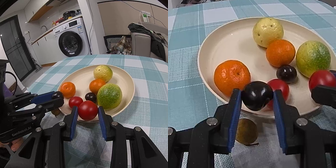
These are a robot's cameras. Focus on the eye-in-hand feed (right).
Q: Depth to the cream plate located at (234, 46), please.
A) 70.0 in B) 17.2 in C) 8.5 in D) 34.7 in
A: C) 8.5 in
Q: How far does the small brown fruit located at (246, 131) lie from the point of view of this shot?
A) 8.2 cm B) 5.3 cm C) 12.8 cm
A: C) 12.8 cm
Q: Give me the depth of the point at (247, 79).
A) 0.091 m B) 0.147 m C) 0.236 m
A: B) 0.147 m
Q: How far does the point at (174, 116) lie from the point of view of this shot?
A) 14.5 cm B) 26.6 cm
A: A) 14.5 cm
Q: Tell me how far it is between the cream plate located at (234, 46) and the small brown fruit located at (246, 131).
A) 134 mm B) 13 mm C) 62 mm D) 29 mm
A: A) 134 mm
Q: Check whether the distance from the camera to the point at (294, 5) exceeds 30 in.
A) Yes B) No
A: B) No
